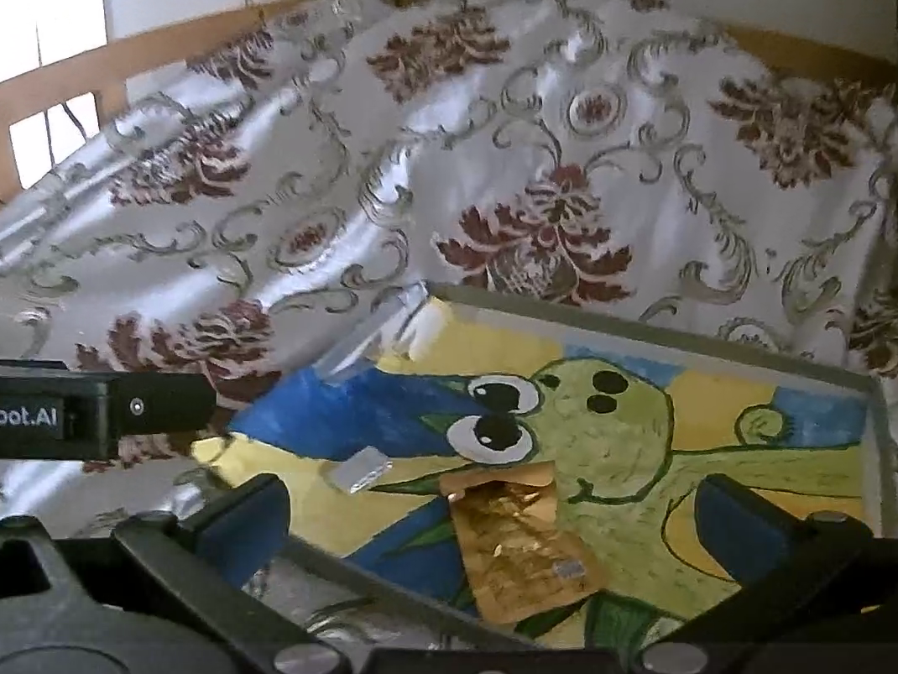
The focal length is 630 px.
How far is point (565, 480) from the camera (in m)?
0.356
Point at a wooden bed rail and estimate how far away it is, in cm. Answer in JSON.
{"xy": [66, 86], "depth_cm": 57.1}
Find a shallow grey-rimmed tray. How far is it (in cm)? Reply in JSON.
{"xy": [876, 422], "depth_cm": 34.5}
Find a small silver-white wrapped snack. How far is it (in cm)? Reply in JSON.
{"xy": [360, 470], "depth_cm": 35.6}
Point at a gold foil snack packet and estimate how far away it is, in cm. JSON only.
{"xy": [524, 544], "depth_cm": 30.4}
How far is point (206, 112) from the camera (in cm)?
65.2
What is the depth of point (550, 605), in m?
0.275
